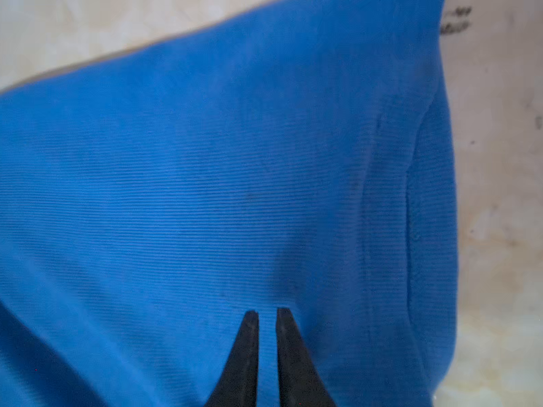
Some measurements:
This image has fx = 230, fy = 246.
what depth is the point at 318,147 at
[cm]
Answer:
10cm.
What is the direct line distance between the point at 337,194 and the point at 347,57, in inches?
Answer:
2in.
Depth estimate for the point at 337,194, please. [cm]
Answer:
10cm.
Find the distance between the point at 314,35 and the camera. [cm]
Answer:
10cm.
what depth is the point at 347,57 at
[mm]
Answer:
96mm.
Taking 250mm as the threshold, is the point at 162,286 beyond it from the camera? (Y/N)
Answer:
N.
